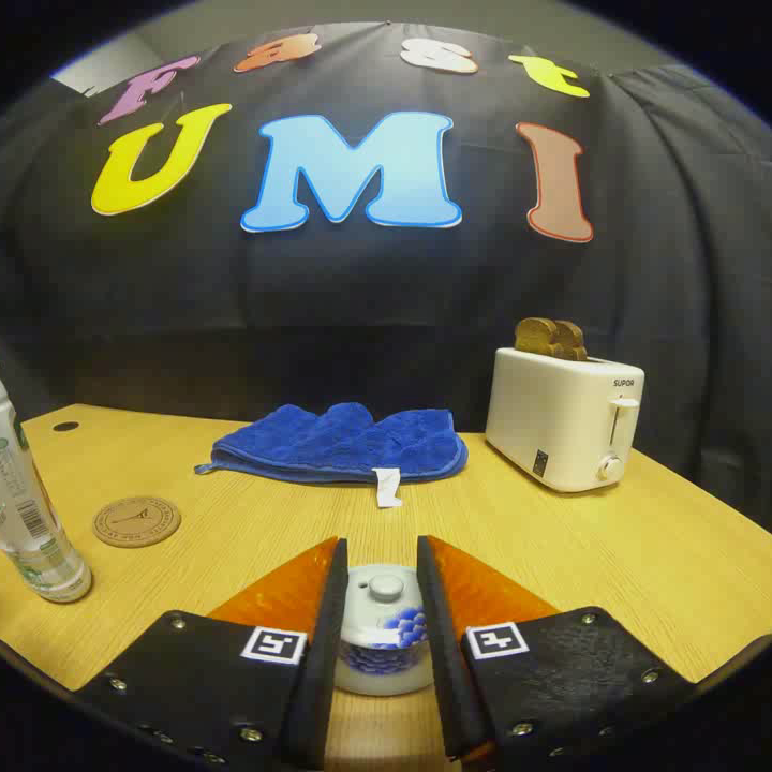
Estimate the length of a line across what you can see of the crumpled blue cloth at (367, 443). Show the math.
Physical size: about 28.3 cm
Opposite edges: (214, 443), (462, 443)
Apparent size = 462 - 214 = 248 px
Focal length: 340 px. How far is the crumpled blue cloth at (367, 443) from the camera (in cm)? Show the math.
Distance from the camera = focal length * physical size / apparent size = 340 * 28.3 / 248 = 38.8 cm
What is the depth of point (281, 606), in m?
0.083
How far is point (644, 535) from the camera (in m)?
0.209
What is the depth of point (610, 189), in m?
0.487
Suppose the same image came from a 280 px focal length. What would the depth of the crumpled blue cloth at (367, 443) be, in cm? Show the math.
Distance from the camera = focal length * physical size / apparent size = 280 * 28.3 / 248 = 32.0 cm
